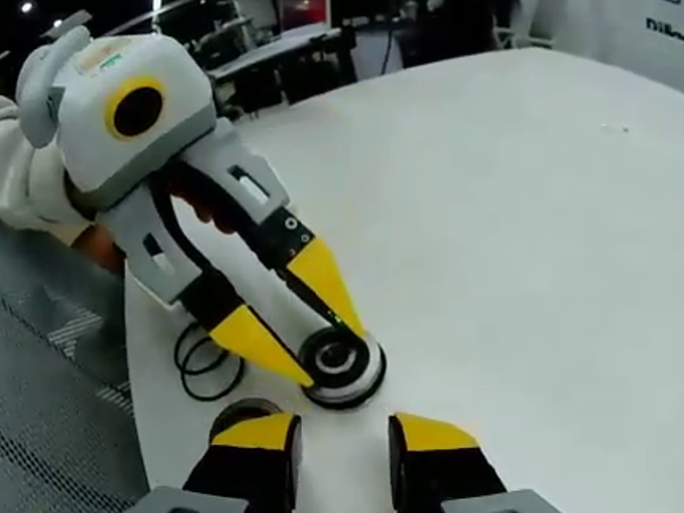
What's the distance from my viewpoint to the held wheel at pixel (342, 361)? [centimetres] Roughly 14.9 cm from the viewpoint.
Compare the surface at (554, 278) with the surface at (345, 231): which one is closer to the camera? the surface at (554, 278)
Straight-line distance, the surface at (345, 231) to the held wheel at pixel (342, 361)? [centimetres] About 12.5 cm.
